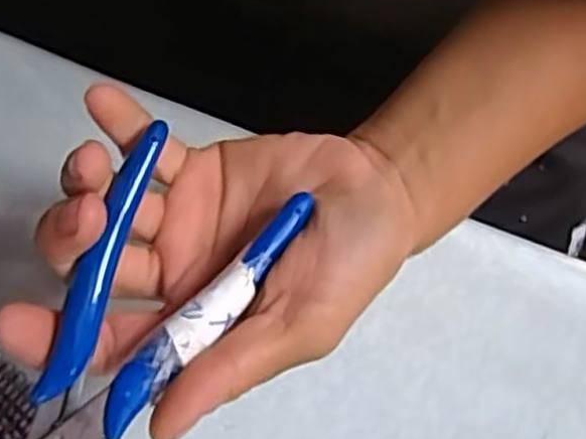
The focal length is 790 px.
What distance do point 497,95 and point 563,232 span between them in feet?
0.709

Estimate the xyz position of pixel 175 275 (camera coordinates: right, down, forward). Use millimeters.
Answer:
(-39, 18, 273)

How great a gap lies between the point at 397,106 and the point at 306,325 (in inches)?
3.93

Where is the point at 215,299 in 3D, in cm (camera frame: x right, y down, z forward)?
(-2.4, 2.4, 25.1)

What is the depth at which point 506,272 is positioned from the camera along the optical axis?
32.4cm

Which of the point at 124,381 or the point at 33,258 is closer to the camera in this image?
the point at 124,381

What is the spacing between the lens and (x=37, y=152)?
339 mm

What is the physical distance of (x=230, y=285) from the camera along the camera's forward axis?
0.253 m

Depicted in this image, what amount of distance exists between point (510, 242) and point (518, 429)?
0.074m

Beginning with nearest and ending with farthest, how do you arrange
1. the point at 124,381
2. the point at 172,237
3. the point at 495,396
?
1. the point at 124,381
2. the point at 172,237
3. the point at 495,396

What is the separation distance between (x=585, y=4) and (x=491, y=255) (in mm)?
107

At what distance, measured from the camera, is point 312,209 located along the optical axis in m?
0.266

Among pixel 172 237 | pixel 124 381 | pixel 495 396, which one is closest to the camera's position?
pixel 124 381

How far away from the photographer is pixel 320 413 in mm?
325

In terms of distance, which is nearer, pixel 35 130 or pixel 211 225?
pixel 211 225

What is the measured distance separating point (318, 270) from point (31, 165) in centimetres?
15.1

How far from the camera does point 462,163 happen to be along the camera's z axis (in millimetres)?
292

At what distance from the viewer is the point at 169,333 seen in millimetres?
246

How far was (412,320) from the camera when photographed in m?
0.325

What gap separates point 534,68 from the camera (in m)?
0.291

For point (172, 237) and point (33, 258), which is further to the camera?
point (33, 258)

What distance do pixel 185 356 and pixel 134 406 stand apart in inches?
0.79

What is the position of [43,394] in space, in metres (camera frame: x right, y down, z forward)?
(-0.072, 0.050, 0.239)
